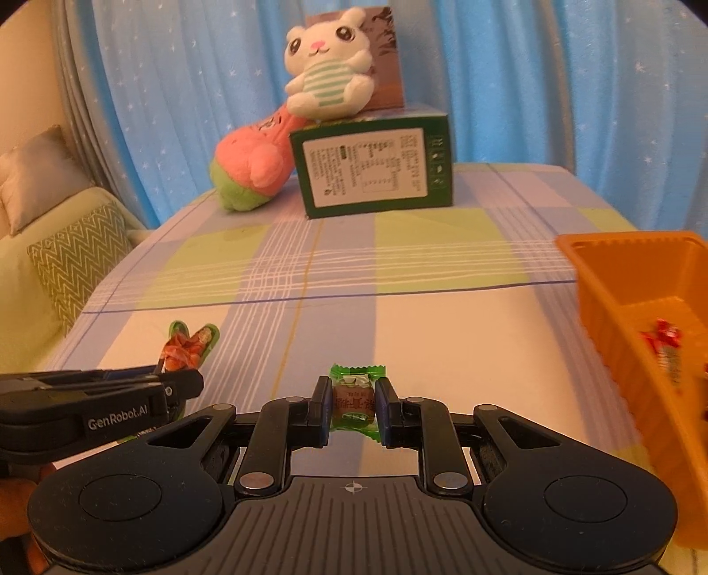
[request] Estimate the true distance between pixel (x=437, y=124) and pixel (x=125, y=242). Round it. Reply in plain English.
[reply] That's roughly 116 cm.
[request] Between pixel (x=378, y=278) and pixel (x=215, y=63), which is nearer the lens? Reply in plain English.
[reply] Pixel (x=378, y=278), I think.
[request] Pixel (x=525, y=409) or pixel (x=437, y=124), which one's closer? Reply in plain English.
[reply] It looks like pixel (x=525, y=409) is nearer.
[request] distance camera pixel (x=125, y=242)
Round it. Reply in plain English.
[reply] Roughly 102 cm.
